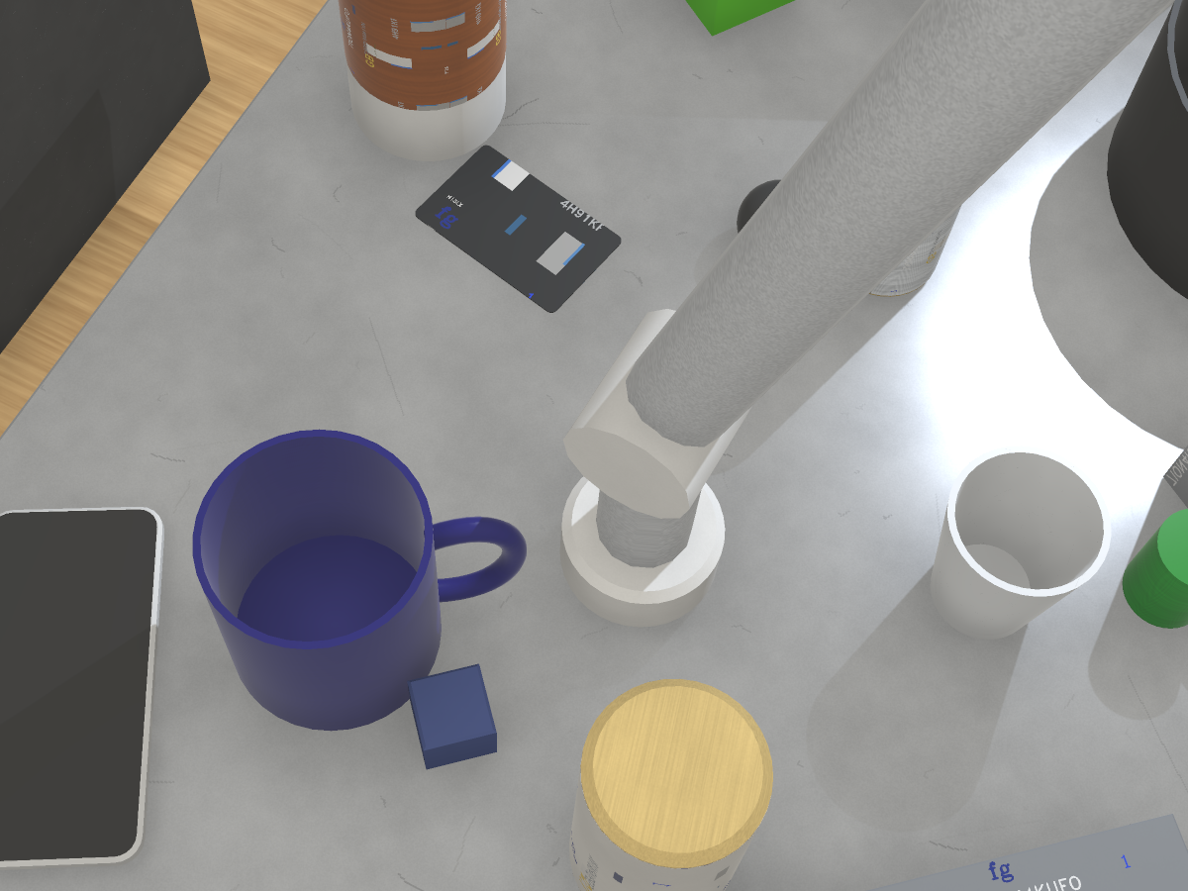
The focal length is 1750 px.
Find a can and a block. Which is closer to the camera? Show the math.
Can: pixel (668, 790), depth ≈ 59.0 cm
Block: pixel (452, 716), depth ≈ 69.3 cm
Compare the depths: 59.0 < 69.3
Closer to the camera: can
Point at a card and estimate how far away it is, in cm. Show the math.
Location: (518, 228)
Endpoints: (449, 177), (587, 277)
Size in the image = √((587 − 449)² + (277 − 177)²) = 170 px
Real size ≈ 8.5 cm
Distance = focal length × real size ÷ size in the image = 1750 × 8.5 ÷ 170 = 87.5 cm
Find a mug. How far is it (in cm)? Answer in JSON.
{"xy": [333, 574], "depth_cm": 74.5}
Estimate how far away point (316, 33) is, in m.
0.88
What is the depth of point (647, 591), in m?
0.71
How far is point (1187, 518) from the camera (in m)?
0.73
